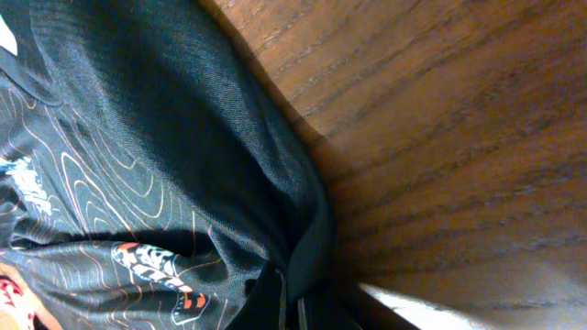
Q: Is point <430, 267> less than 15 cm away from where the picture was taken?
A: Yes
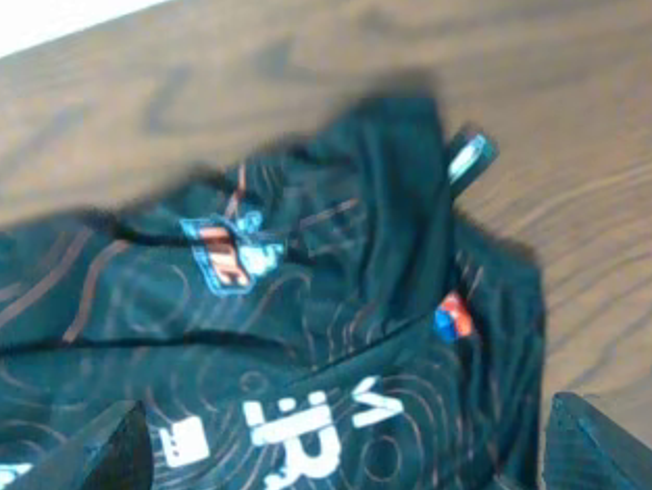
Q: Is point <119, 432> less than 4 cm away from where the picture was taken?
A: No
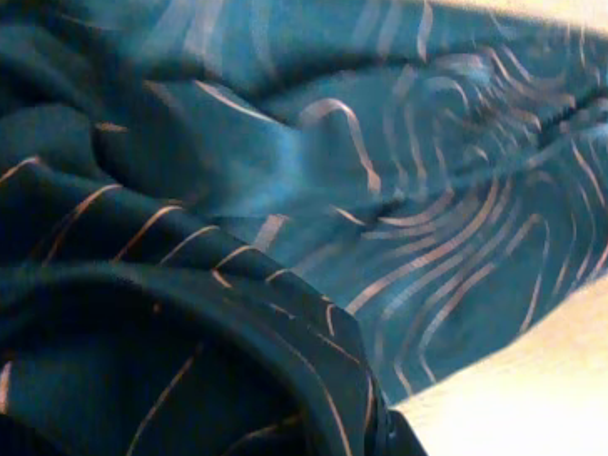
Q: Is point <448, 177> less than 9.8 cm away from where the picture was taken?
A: No
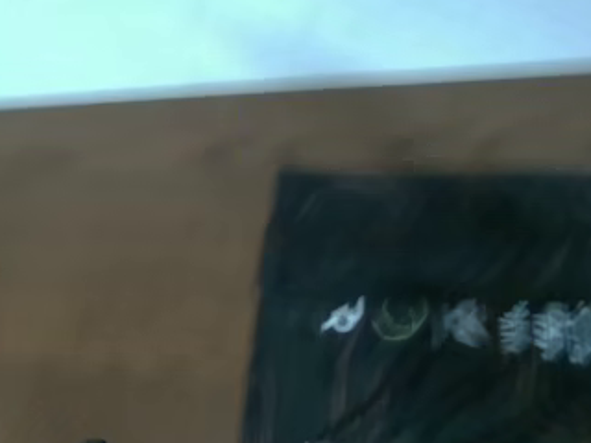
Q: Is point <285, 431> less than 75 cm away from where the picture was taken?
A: Yes
